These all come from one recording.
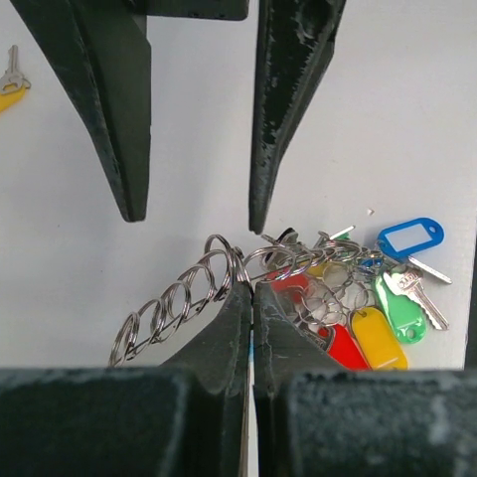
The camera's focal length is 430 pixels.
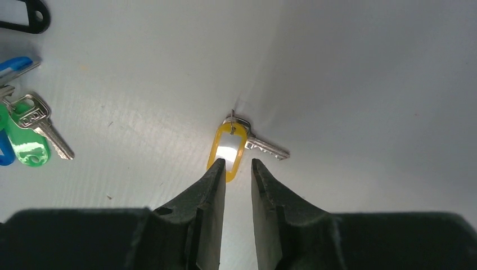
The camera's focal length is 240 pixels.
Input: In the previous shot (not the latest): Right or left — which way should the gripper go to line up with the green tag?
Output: Right
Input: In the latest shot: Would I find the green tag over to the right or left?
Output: Left
